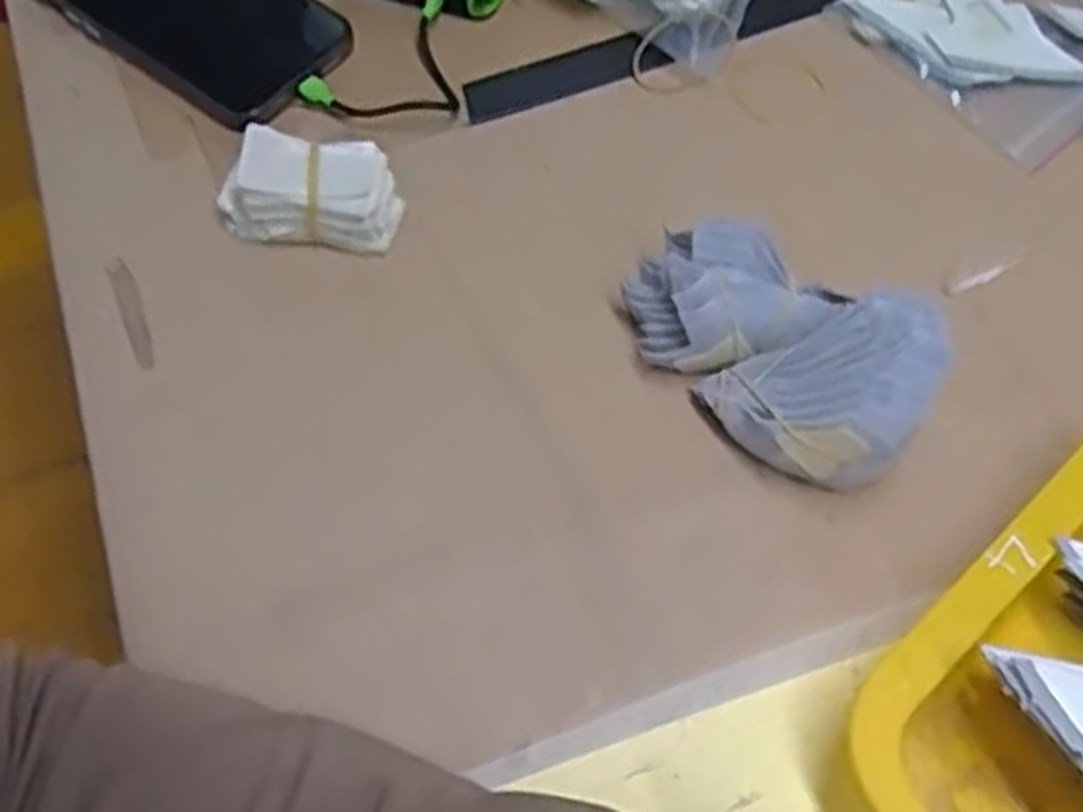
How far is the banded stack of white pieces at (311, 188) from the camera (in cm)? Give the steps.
Edges: (223, 182), (405, 209)
Real span ≈ 8.1 cm
Apparent span = √((405 − 223)² + (209 − 182)²) = 184 px
Focal length ≈ 1140 px
Depth = focal length × real span / apparent span = 1140 × 8.1 / 184 = 50.2 cm
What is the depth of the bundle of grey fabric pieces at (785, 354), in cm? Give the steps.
Edges: (621, 285), (926, 413)
Real span ≈ 13.2 cm
Apparent span = √((926 − 621)² + (413 − 285)²) = 331 px
Depth = focal length × real span / apparent span = 1140 × 13.2 / 331 = 45.5 cm
